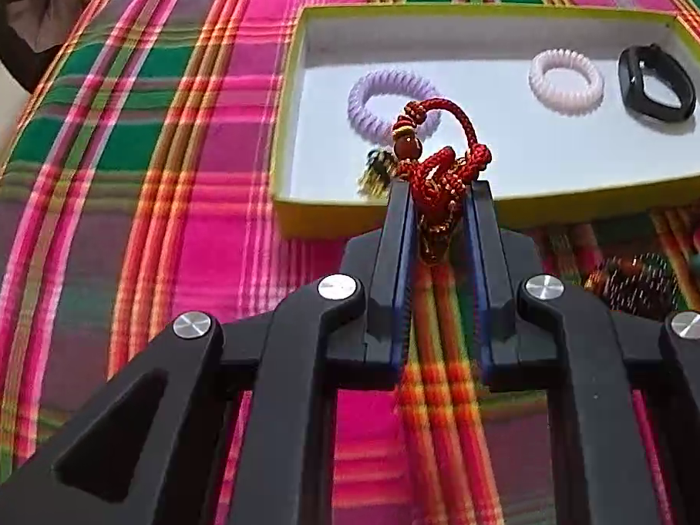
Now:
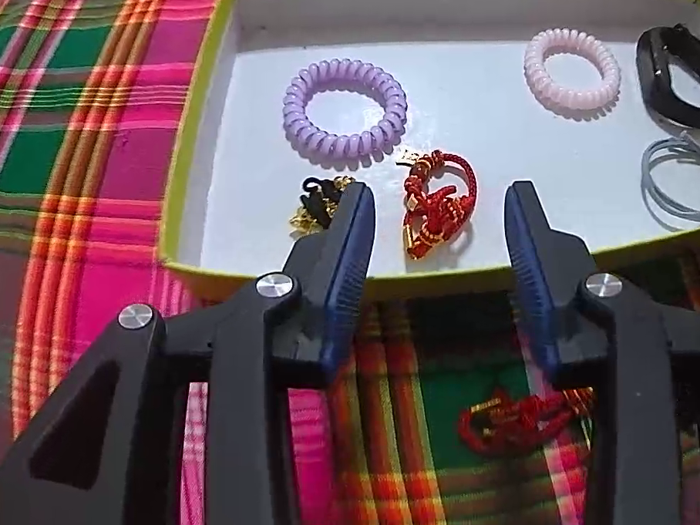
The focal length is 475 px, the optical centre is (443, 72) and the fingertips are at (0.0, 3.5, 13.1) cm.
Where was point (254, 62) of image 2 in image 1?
[320, 74]
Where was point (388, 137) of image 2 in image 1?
[428, 125]
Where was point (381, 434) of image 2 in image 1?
[428, 332]
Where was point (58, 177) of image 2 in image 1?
[159, 158]
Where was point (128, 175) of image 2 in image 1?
[222, 155]
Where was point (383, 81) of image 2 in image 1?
[422, 86]
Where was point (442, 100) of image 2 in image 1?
[466, 101]
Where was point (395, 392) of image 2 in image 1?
[437, 301]
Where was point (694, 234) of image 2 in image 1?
[661, 193]
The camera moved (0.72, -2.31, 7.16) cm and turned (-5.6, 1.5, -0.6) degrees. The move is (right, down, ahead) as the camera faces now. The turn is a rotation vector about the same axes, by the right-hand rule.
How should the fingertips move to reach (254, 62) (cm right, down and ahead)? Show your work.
In image 1: (320, 74)
Lens distortion: too large to triangulate
Depth ≈ 22.0 cm
Right of the camera ≈ -9.2 cm
Down from the camera ≈ -0.5 cm
Offset = (right, down, depth) - fingertips = (-9.2, -0.5, 22.0) - (0.0, 3.5, 13.1) = (-9.2, -4.0, 8.9) cm
If I closed now, would that point be between the fingertips? no
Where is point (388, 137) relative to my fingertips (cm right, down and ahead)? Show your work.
In image 1: (428, 125)
Lens distortion: small
Corrected for the turn = (428, 125) rotated by (5.6, -1.5, 0.6) degrees = (415, 78)
Shift in y = 78 - 137 = -59 px
Pixels from centre = 78 - 72 = 6 px
Depth = (focal length · move down - pixels from centre · move ahead) / shift = (475 · (-2.31) - 6 · 7.16) / (-59) = (-1097.25 - 42.96) / (-59) = -1140.21 / (-59) = 19.3 cm
Right of the camera = (x - centre x) · depth / focal length = (388 - 443) · 19.3 / 475 = -2.2 cm
Down from the camera = (y - centre y) · depth / focal length = (137 - 72) · 19.3 / 475 = 2.6 cm
Offset = (right, down, depth) - fingertips = (-2.2, 2.6, 19.3) - (0.0, 3.5, 13.1) = (-2.2, -0.9, 6.2) cm
If I closed now, would that point be between the fingertips? no
